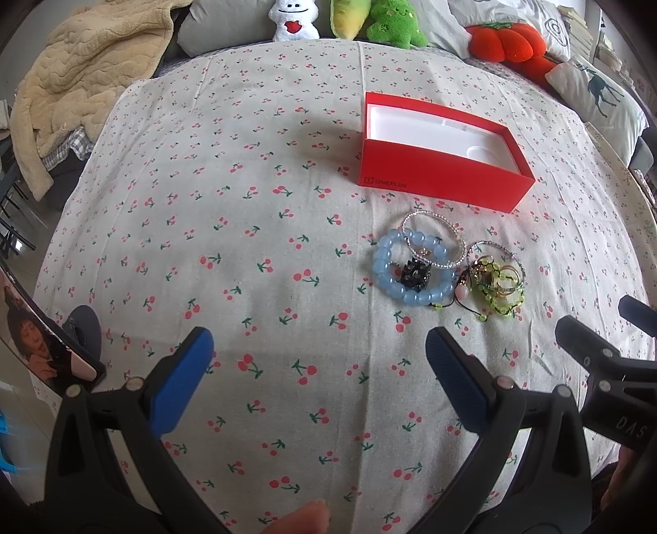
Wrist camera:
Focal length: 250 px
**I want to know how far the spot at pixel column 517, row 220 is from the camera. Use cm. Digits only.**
21.0

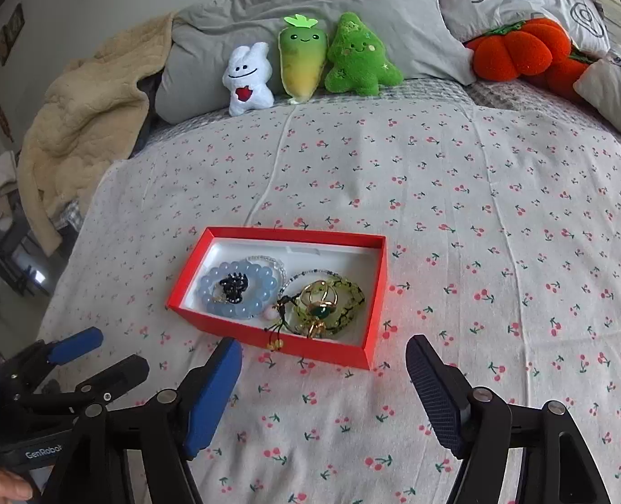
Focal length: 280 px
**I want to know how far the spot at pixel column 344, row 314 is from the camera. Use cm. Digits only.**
19.6

